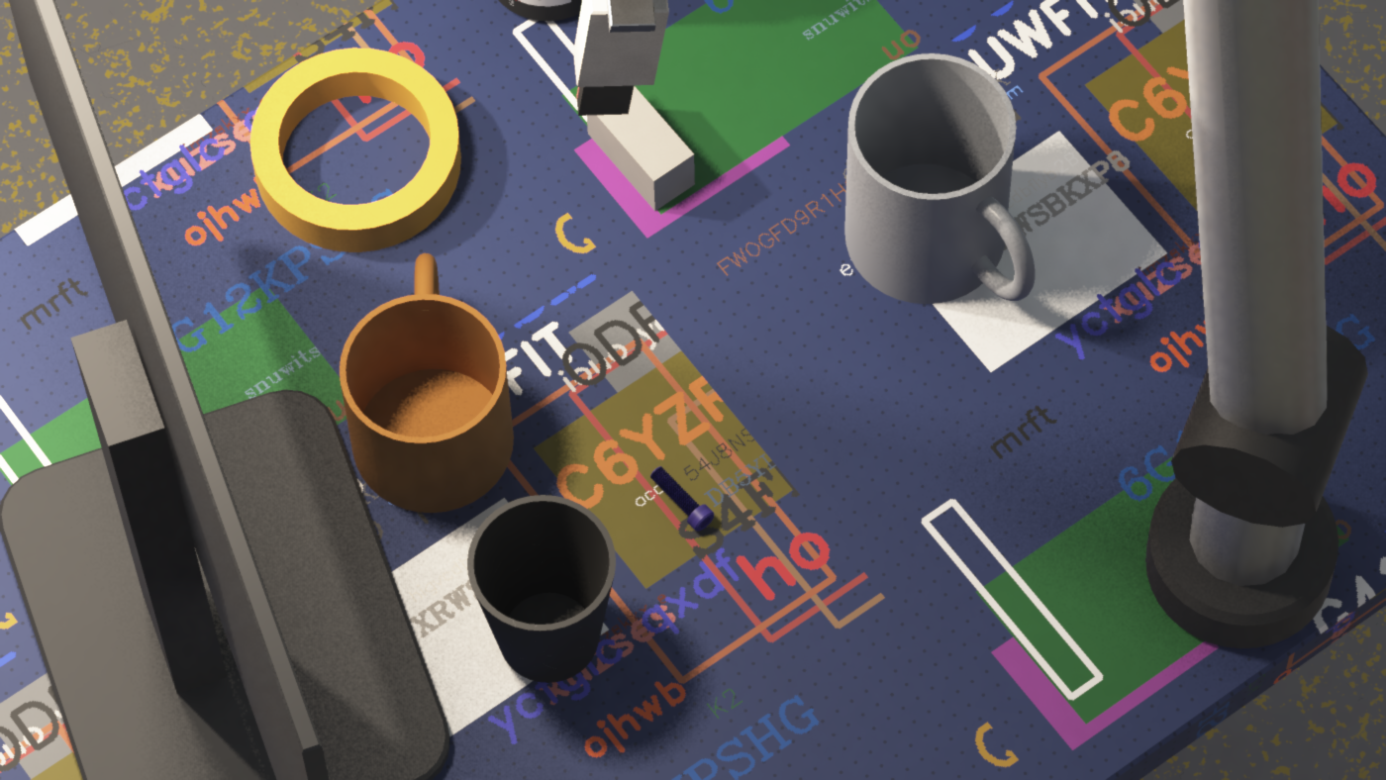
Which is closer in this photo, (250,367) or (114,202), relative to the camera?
(114,202)

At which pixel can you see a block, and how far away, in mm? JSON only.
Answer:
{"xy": [645, 150], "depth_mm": 2404}

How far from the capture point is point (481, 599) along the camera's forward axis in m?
2.237

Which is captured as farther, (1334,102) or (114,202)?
(1334,102)

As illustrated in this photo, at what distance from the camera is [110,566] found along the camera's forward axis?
2330 millimetres

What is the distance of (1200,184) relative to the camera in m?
1.996

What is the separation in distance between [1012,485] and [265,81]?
0.435 m

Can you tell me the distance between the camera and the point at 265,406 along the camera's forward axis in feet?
7.766

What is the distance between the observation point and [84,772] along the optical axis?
7.490ft

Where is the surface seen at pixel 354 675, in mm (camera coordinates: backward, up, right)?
(-2303, -135, -160)

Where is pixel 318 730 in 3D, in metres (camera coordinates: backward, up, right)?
(-2.291, -0.160, -0.177)

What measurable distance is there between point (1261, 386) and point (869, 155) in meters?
0.347

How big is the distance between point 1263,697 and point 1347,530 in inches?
24.72

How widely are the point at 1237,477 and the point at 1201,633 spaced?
6.22 inches

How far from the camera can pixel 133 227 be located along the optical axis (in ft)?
6.334

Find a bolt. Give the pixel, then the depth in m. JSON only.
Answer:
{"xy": [683, 500], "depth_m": 2.342}

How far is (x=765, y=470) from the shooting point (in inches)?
92.88

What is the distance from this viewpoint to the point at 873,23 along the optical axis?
2.470 metres
